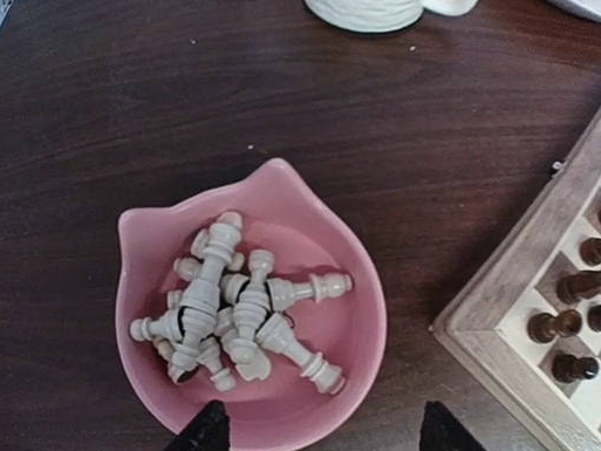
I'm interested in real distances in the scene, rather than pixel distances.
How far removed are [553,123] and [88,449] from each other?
0.382 meters

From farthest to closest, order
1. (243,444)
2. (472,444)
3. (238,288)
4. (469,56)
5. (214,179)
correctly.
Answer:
(469,56), (214,179), (238,288), (243,444), (472,444)

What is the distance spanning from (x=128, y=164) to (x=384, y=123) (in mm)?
171

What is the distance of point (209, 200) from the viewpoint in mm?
190

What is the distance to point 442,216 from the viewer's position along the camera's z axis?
22.6 cm

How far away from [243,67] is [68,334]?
213 mm

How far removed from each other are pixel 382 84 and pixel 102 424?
0.924ft

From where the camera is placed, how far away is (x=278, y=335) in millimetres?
177

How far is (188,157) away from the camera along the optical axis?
24.2 centimetres

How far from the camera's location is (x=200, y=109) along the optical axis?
0.834 ft

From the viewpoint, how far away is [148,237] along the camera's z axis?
0.179 metres

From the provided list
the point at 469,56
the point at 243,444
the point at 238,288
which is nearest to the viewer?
the point at 243,444

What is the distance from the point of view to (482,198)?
0.229 metres

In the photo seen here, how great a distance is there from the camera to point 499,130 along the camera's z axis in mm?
244

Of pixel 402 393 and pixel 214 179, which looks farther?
pixel 214 179

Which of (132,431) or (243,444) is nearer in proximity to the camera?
(243,444)

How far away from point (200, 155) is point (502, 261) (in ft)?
0.620

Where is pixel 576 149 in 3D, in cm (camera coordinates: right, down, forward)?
(18.7, -5.1, 21.8)

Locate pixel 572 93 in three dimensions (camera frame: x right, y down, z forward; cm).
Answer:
(22.1, -10.8, 25.6)

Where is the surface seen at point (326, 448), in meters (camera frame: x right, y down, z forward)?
(0.012, 0.118, 0.186)

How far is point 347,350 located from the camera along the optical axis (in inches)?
7.25

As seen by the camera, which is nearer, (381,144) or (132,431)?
(132,431)

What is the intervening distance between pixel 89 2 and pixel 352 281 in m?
0.352
